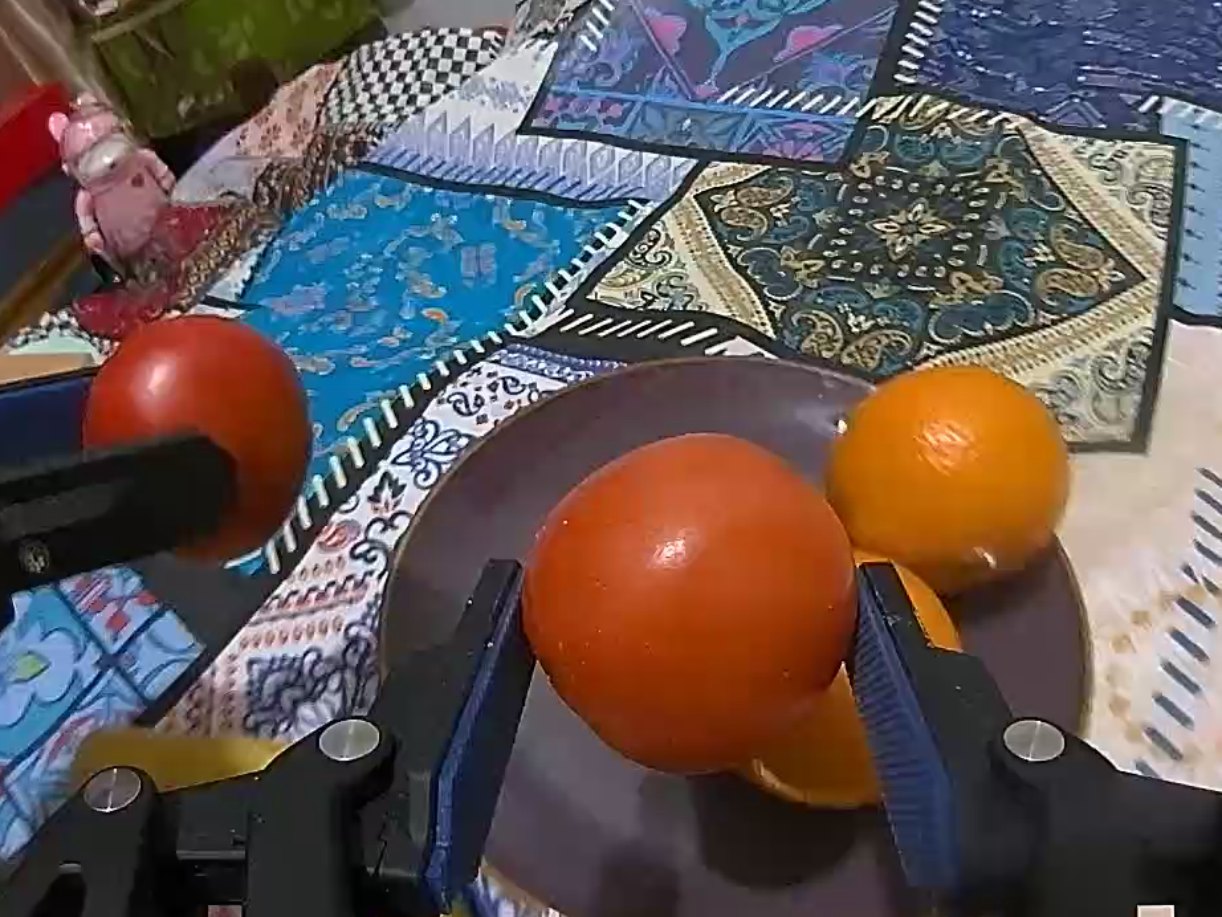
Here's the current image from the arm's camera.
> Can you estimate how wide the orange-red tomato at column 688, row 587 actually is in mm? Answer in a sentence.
The orange-red tomato at column 688, row 587 is roughly 42 mm across.
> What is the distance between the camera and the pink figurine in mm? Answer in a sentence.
The pink figurine appears at a camera distance of 773 mm.
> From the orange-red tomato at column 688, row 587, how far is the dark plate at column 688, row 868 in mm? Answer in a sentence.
Taking depth into account, the orange-red tomato at column 688, row 587 and the dark plate at column 688, row 868 are 116 mm apart.
